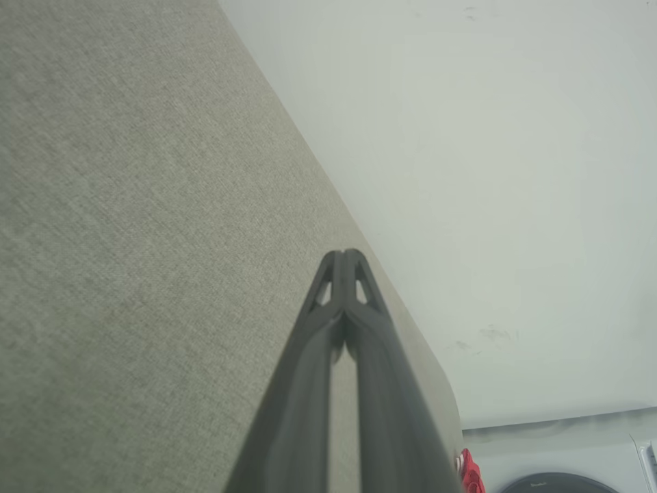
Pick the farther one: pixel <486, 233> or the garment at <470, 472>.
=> Pixel <486, 233>
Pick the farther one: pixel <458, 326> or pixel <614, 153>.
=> Pixel <458, 326>
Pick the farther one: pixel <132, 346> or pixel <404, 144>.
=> Pixel <404, 144>
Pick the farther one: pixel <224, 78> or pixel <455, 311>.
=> Pixel <455, 311>
